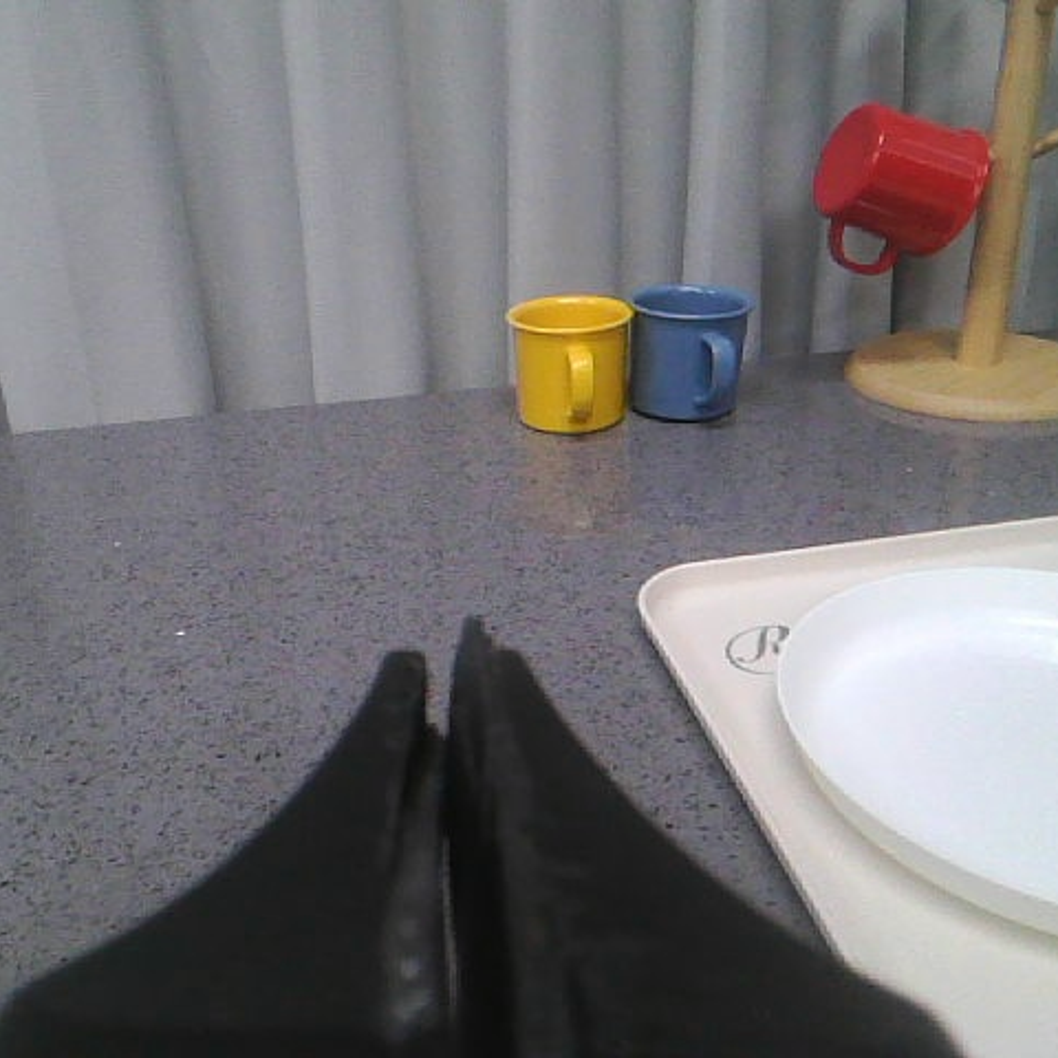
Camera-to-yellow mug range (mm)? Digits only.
627
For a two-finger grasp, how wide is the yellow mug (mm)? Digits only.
67
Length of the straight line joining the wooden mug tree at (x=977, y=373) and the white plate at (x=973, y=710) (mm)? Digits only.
362
